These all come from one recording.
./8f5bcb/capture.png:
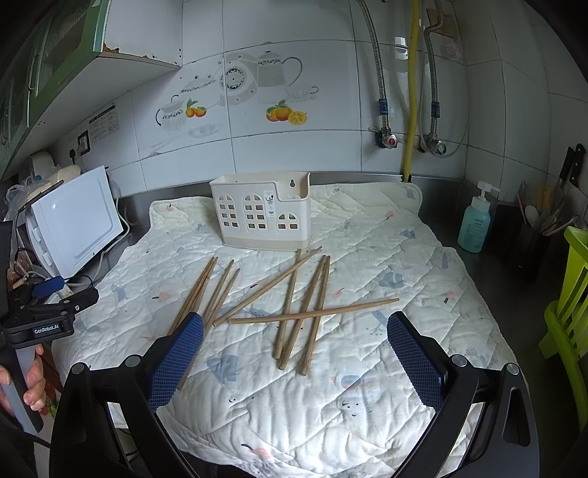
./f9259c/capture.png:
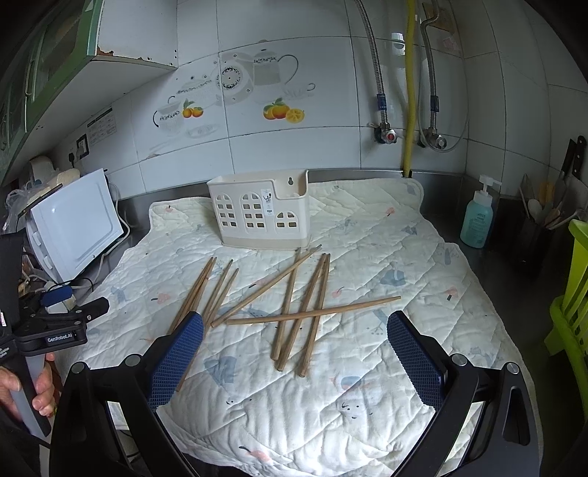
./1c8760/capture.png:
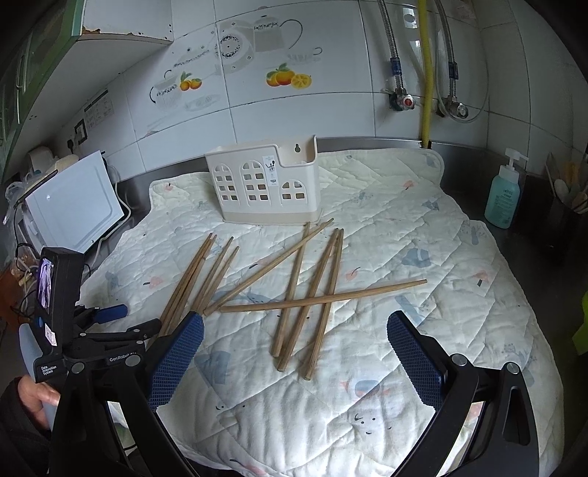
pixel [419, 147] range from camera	425 millimeters
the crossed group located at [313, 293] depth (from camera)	256 millimeters
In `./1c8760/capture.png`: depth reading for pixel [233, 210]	416 millimeters
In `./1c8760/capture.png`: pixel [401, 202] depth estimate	414 millimeters
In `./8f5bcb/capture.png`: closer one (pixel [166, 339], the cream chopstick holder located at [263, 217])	Pixel [166, 339]
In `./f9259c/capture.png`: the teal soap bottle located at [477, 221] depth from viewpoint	367 millimeters
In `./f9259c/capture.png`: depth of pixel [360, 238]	456 millimeters
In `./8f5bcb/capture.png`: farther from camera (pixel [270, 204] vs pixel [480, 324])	Pixel [270, 204]
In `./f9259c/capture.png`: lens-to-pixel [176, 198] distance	598 millimeters
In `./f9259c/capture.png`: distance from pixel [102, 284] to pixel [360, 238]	599 millimeters
